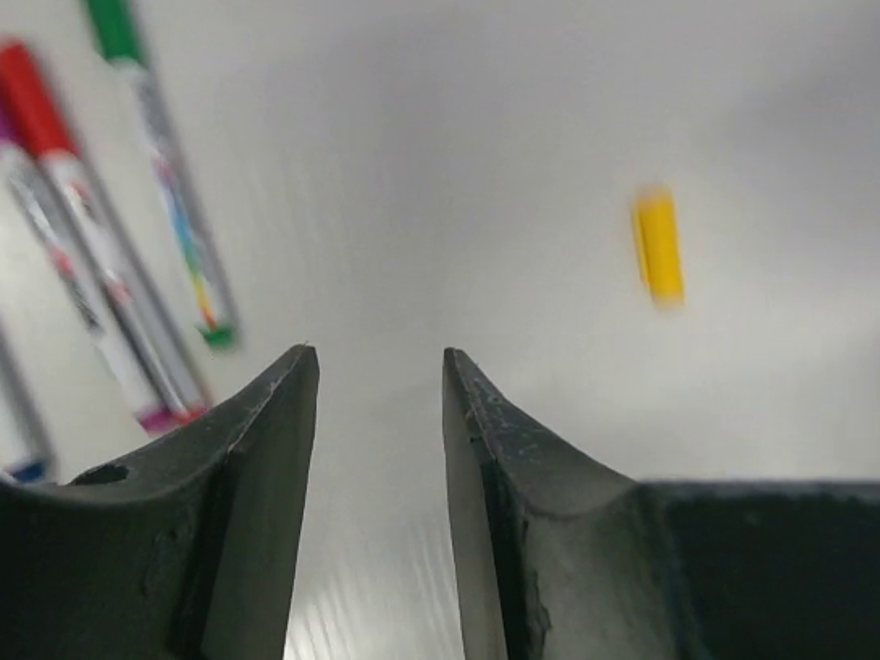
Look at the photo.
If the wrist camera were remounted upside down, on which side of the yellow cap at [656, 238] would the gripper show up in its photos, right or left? right
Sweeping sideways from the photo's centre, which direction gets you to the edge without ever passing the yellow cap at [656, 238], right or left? left
